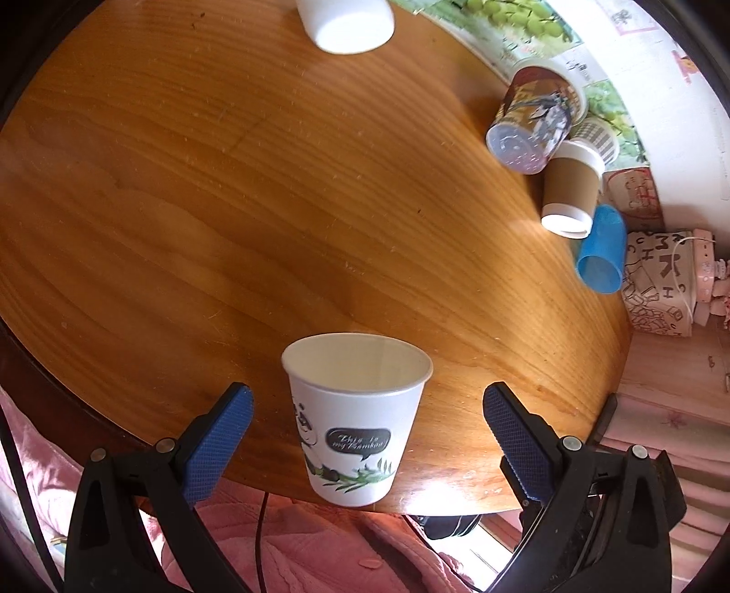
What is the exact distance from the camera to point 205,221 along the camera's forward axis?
0.13 metres

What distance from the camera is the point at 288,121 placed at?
14.2 cm

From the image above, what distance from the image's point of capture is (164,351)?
129 millimetres

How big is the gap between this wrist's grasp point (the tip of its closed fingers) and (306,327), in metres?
0.05

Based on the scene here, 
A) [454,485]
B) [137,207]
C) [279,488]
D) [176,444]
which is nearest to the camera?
[176,444]

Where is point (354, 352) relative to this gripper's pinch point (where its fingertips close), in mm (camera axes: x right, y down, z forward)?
(-6, -11, 6)

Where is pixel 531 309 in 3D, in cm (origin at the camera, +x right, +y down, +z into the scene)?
(15.8, 0.4, 23.4)

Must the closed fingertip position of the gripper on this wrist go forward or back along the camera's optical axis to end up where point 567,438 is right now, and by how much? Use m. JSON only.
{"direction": "back", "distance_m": 0.066}

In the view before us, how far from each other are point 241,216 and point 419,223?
0.11 metres

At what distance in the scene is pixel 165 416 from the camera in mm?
130

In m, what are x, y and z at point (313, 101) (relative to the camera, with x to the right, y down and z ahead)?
(-0.034, -0.133, 0.146)

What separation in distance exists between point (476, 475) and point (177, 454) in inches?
10.71

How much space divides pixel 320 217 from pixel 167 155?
106 millimetres

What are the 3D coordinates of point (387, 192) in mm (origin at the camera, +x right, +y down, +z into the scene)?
(14, -72, 170)

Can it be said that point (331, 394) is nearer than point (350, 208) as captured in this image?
Yes

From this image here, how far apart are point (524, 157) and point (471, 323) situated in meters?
0.14

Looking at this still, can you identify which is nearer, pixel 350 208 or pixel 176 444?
pixel 176 444

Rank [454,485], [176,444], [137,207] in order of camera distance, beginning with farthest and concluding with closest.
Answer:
1. [454,485]
2. [137,207]
3. [176,444]

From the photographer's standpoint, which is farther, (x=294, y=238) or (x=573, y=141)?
(x=573, y=141)

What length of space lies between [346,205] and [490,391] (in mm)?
128

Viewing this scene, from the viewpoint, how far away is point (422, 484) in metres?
0.20

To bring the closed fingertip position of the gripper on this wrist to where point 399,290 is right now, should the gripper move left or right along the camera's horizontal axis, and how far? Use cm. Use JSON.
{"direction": "right", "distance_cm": 2.2}

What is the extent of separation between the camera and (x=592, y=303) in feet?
0.96

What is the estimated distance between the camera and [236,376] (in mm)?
146

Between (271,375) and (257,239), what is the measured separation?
0.257 feet

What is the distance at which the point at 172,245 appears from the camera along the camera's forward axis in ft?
0.41

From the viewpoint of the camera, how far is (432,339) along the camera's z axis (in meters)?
0.19
